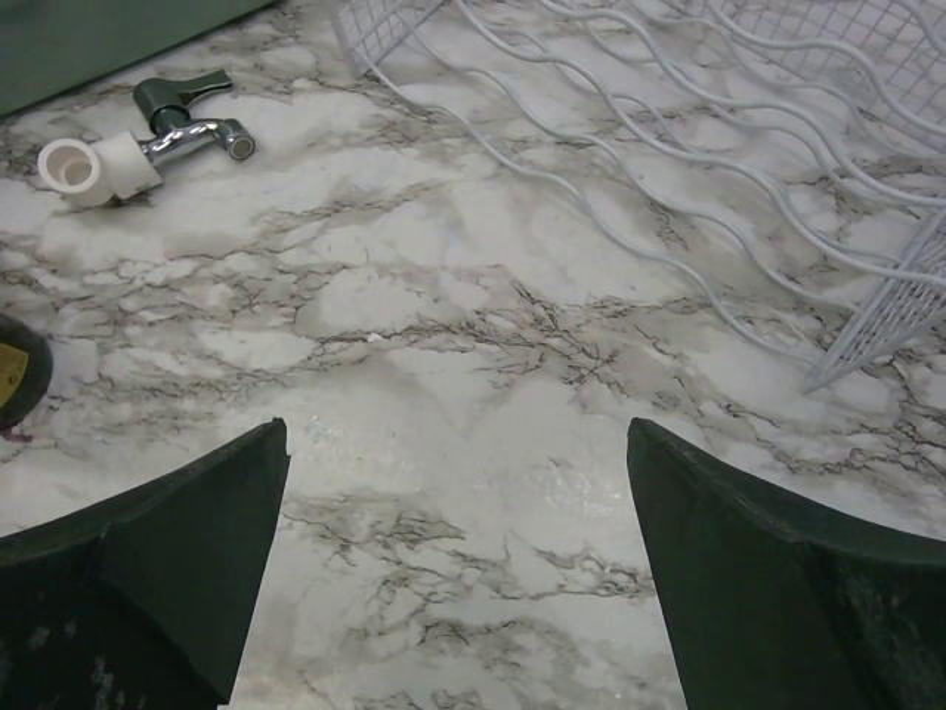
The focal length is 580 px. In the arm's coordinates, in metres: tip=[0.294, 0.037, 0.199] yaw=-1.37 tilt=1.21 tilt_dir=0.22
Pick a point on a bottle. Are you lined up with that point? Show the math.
Bottle: pixel (24, 351)
Going straight down, the gripper lands at: (489, 506)
Gap right in the picture ≈ -0.276 m
Gap up in the picture ≈ 0.091 m
Picture right, in the arm's axes = (cos(yaw), sin(yaw)) = (cos(-1.37), sin(-1.37)) = (0.199, -0.980)
Picture up, in the arm's axes = (-sin(yaw), cos(yaw)) = (0.980, 0.199)
Move = gap right × picture right + gap up × picture up = -0.276 × (0.199, -0.980) + 0.091 × (0.980, 0.199) = (0.034, 0.289) m
Goal = tip + move = (0.294, 0.037) + (0.034, 0.289) = (0.328, 0.326) m
Distance to move = √(0.034² + 0.289²) = 0.291 m
Lined up (within 0.02 m)? 0.291 ≥ 0.02, so no
